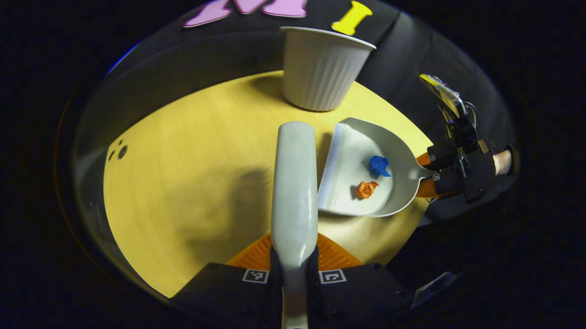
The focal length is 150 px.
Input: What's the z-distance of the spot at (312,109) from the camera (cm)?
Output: 31.5 centimeters
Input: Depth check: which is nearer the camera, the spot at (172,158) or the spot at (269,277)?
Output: The spot at (269,277)
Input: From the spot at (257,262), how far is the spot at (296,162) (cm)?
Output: 9.8 centimeters
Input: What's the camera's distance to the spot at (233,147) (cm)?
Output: 24.4 centimeters
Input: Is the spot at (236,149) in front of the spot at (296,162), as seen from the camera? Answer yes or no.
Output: No
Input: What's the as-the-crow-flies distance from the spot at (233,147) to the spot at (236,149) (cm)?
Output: 0.7 centimeters
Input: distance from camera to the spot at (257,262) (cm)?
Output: 8.2 centimeters
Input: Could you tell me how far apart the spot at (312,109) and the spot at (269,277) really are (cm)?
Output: 33.9 centimeters
